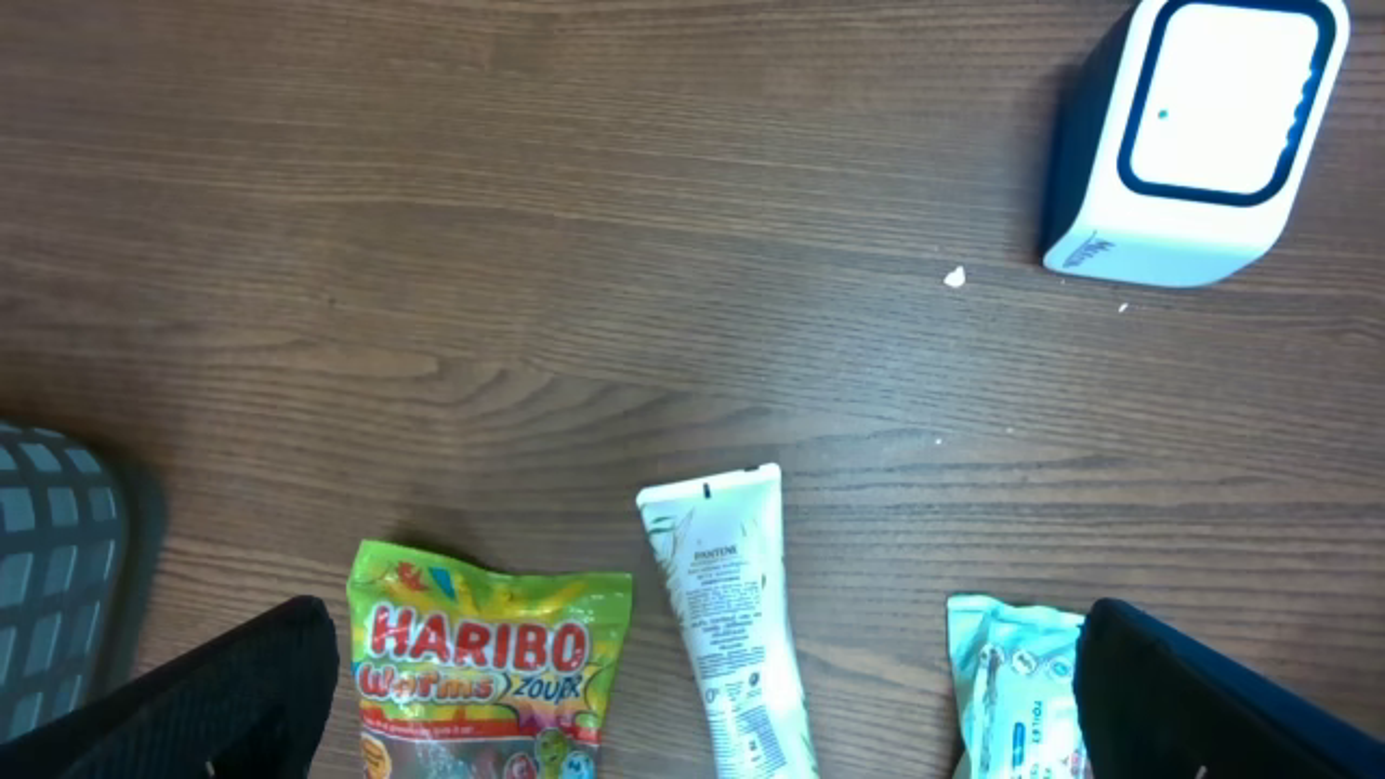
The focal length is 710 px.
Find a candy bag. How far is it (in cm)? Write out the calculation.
Position in the image: (483, 648)
Edges: (353, 659), (617, 659)
Size in pixels = 617 − 353 = 264 px
True size ≈ 12.9 cm
Distance from the camera = focal length × true size ÷ size in pixels = 710 × 12.9 ÷ 264 = 34.7 cm
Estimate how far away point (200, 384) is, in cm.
40.5
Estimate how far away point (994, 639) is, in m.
0.35
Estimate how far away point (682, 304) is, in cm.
39.1
